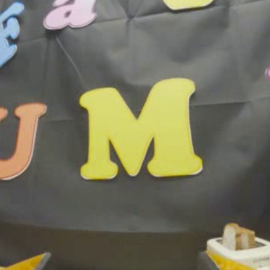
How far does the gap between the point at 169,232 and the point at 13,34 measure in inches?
43.72

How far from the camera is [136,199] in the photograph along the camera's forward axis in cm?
76.8

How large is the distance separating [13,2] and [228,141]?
1.286m

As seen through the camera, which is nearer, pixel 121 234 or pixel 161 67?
pixel 121 234

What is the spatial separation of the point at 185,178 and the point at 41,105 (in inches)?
22.03

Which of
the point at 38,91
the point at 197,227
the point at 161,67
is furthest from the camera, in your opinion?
the point at 38,91

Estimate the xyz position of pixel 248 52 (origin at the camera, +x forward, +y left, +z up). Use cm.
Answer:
(78.6, -33.7, 27.8)

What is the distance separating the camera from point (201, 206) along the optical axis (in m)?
0.712

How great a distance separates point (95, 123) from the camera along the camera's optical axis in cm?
87.0

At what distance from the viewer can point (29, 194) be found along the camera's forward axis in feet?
2.830

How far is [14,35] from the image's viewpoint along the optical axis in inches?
45.04

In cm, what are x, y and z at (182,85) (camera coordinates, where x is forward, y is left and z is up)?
(81.6, -13.6, 16.1)

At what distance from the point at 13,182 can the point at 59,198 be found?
196 millimetres

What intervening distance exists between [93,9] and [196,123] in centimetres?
67.7

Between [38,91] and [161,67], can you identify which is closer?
[161,67]

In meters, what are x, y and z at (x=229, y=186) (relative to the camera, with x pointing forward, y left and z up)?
(0.702, -0.242, -0.145)

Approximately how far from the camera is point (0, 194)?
894 mm

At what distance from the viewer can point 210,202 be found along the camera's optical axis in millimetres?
709

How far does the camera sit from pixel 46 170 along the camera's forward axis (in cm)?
87.5

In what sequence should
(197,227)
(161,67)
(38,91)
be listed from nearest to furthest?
(197,227)
(161,67)
(38,91)

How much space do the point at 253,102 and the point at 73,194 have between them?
58.6 centimetres

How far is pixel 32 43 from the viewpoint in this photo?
1088 millimetres

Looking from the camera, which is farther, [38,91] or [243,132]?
[38,91]
